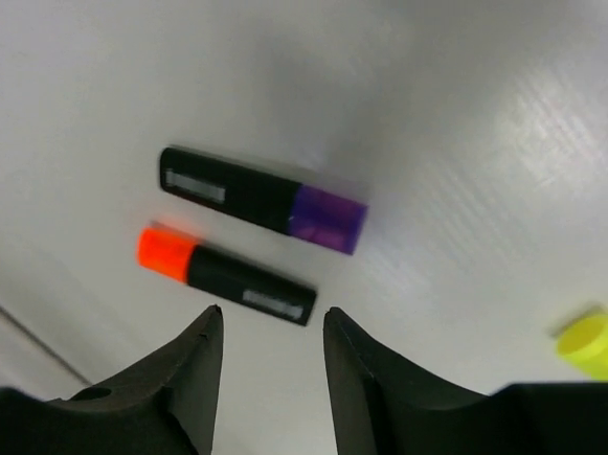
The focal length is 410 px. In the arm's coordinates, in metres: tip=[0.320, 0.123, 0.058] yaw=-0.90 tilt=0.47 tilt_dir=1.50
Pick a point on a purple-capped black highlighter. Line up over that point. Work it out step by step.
Purple-capped black highlighter: pixel (286, 206)
Going straight down, the gripper lands at: (315, 245)
Offset right in the picture: about -0.016 m
Offset up in the picture: about 0.017 m
Picture right, in the arm's axes = (cos(yaw), sin(yaw)) = (cos(-0.90), sin(-0.90)) = (0.622, -0.783)
Picture up, in the arm's axes = (-sin(yaw), cos(yaw)) = (0.783, 0.622)
Move = offset right * picture right + offset up * picture up = -0.016 * (0.622, -0.783) + 0.017 * (0.783, 0.622) = (0.003, 0.023) m
Target = tip + move = (0.320, 0.123) + (0.003, 0.023) = (0.323, 0.146) m
Length of the move = sqrt(0.003^2 + 0.023^2) = 0.023 m
Already lined up (within 0.02 m)? 0.023 >= 0.02, so no
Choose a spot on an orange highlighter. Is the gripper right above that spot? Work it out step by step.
Orange highlighter: pixel (176, 255)
Going straight down, the gripper lands at: (315, 245)
Offset right in the picture: about -0.080 m
Offset up in the picture: about -0.022 m
Picture right, in the arm's axes = (cos(yaw), sin(yaw)) = (cos(-0.90), sin(-0.90)) = (0.622, -0.783)
Picture up, in the arm's axes = (-sin(yaw), cos(yaw)) = (0.783, 0.622)
Move = offset right * picture right + offset up * picture up = -0.080 * (0.622, -0.783) + (-0.022) * (0.783, 0.622) = (-0.067, 0.049) m
Target = tip + move = (0.320, 0.123) + (-0.067, 0.049) = (0.253, 0.172) m
Length of the move = sqrt((-0.067)^2 + 0.049^2) = 0.083 m
Lined up (within 0.02 m)? 0.083 >= 0.02, so no
